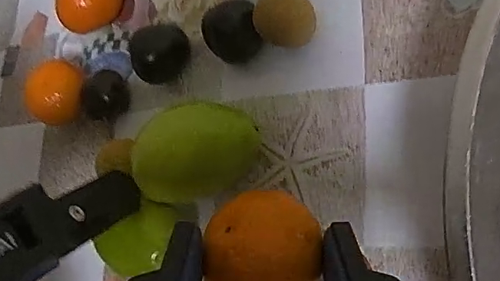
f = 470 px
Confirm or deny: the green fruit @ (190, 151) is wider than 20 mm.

yes

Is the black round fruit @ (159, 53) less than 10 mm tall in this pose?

no

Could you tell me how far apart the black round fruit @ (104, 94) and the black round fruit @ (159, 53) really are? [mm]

approx. 40 mm

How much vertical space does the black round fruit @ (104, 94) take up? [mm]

approx. 16 mm

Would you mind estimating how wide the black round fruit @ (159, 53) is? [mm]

approx. 28 mm

